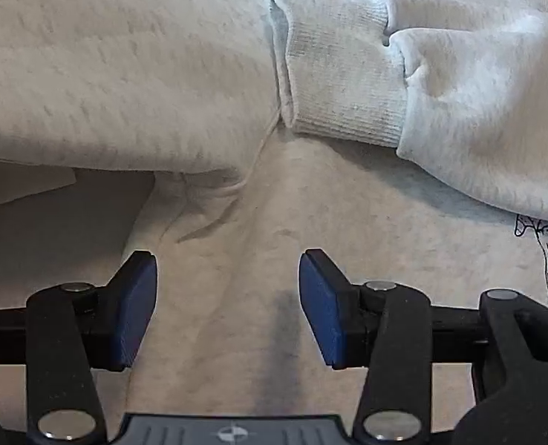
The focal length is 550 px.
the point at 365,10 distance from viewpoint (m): 0.268
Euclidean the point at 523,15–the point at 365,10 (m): 0.122
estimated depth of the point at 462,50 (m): 0.260
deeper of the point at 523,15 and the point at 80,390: point at 523,15
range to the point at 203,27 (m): 0.243
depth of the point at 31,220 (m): 0.192
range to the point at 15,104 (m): 0.129
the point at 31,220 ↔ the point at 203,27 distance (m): 0.120
